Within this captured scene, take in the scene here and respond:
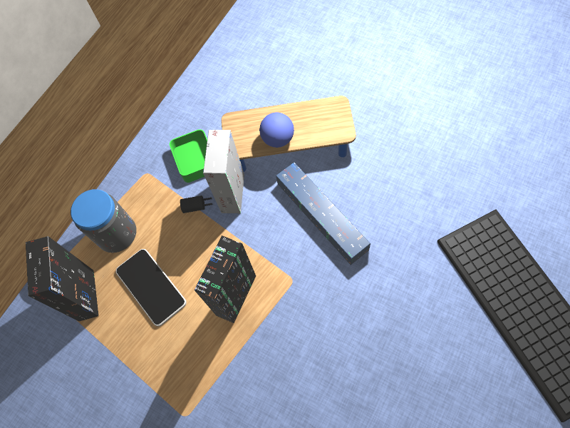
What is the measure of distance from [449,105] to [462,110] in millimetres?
29

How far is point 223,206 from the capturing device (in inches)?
40.40

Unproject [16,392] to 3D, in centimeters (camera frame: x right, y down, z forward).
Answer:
(-48.2, 32.0, 94.5)

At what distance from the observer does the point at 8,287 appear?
1783mm

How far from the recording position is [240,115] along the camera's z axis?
42.32 inches

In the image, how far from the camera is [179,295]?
986mm

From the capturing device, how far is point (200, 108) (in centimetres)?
116.5

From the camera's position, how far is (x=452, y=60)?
1.17 m

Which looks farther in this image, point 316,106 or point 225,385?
point 316,106

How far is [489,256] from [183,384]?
1.957ft

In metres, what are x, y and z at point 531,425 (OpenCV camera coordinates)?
(0.402, 0.345, 0.860)

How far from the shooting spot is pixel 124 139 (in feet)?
6.53

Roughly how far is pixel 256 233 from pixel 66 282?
35.4cm

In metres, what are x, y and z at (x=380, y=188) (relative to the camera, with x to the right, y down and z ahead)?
(0.192, -0.051, 1.053)

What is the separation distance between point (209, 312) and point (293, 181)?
297 mm

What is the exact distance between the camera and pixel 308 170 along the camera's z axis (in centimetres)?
108.2

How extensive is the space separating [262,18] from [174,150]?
40.0cm

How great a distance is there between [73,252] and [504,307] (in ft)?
2.69

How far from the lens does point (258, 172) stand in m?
1.09

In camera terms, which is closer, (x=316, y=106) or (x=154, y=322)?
(x=154, y=322)
